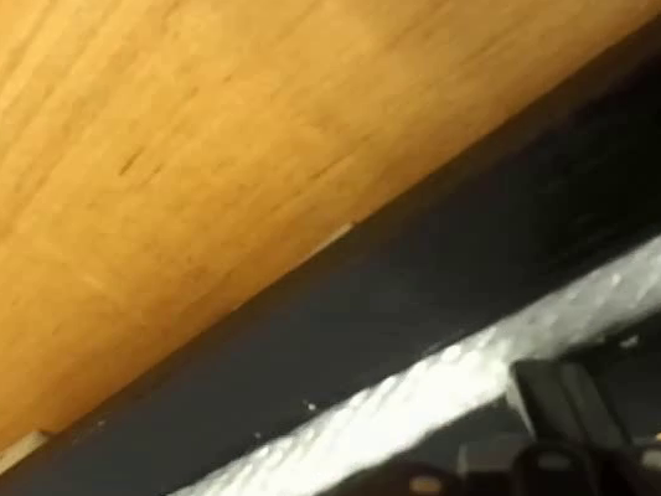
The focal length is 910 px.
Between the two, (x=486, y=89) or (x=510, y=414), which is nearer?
(x=510, y=414)

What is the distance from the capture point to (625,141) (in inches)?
5.54

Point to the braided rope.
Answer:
[452, 376]

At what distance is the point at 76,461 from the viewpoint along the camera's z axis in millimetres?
242

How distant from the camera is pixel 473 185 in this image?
154 mm

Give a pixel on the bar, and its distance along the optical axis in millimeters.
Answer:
(464,261), 164 millimeters

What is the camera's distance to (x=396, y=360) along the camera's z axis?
0.602 feet

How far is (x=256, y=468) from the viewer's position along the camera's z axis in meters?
0.215

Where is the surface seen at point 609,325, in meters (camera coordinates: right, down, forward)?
(0.051, 0.014, 0.162)

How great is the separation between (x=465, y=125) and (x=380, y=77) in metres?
0.022

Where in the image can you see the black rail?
(390,303)

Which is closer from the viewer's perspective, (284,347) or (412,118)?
(284,347)

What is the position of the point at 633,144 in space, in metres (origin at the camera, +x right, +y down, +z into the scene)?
(0.047, -0.016, 0.141)

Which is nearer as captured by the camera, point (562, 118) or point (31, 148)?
point (562, 118)

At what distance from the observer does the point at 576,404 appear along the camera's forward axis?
0.144 metres

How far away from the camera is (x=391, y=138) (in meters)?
0.219

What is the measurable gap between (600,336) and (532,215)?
0.094ft

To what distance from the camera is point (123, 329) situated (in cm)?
29.1

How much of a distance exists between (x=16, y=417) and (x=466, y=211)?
0.240 metres

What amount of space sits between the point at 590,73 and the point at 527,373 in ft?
0.170
